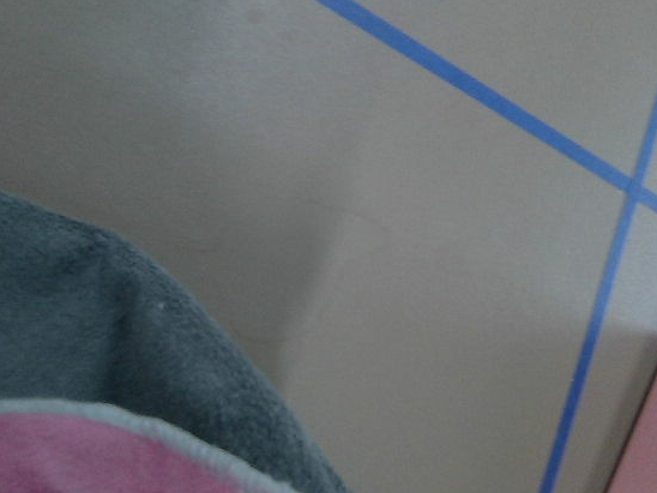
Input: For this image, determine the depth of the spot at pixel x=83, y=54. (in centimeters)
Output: 22.1 cm.
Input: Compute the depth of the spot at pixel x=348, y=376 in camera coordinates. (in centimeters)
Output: 26.8 cm.
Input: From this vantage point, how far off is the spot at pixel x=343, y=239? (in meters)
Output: 0.268 m.
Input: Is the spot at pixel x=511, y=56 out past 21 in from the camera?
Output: No.
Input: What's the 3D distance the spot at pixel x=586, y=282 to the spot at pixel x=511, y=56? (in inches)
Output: 5.4 in.
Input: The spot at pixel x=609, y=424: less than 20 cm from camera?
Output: No.
